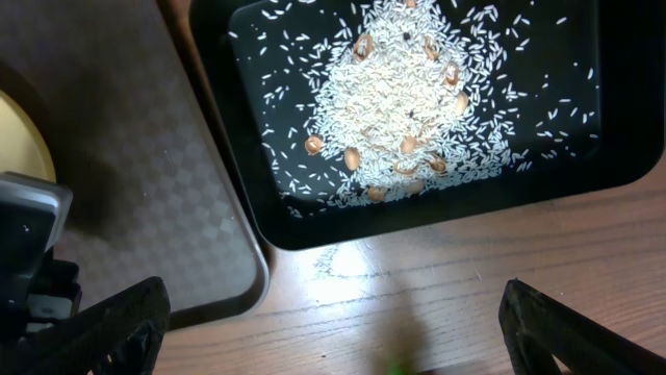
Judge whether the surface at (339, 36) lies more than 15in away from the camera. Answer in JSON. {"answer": false}
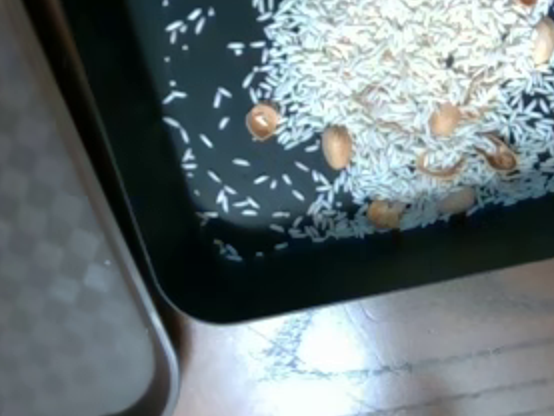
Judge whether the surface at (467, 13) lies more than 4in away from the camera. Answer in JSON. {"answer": true}
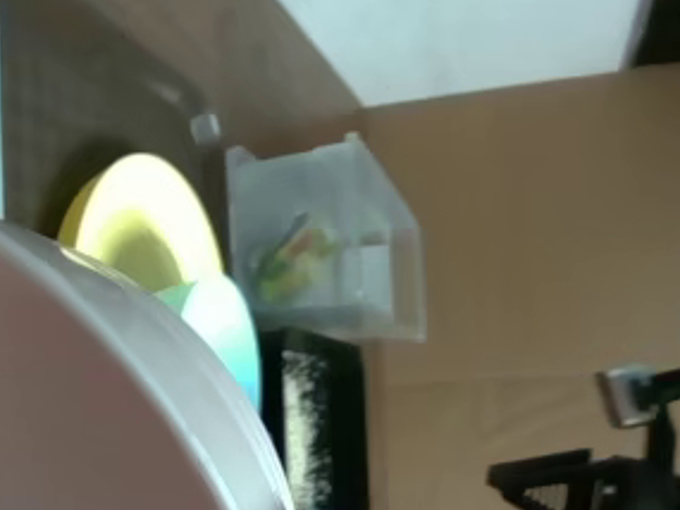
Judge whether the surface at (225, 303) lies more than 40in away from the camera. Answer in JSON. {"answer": false}
